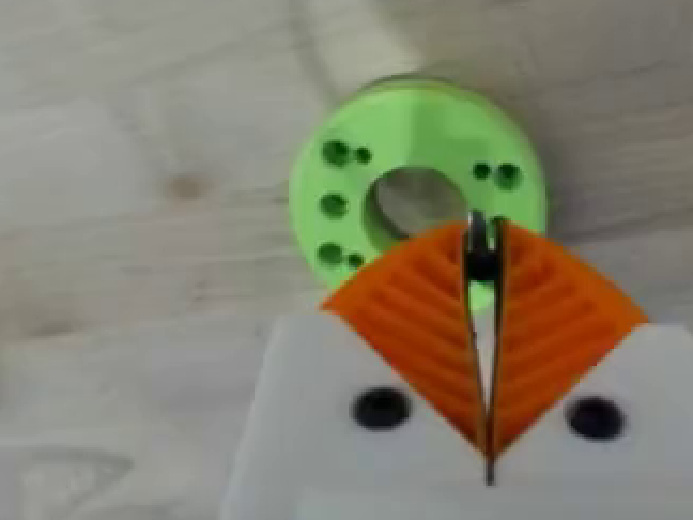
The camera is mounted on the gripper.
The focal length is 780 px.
[request] From where this photo was taken, how far away is point <163, 414>?
[reply] roughly 35.3 cm
[request] Which has the larger distance to the camera, point <542, 176> or point <178, 245>?
[reply] point <178, 245>
[request] Give me the depth of point <187, 424>.
[reply] roughly 35.4 cm
[request] Is point <71, 433> or is point <465, 78> the farther one from the camera?
[reply] point <71, 433>
[request] How far off is point <165, 9> from whoever took this picture?
[reply] roughly 26.8 cm
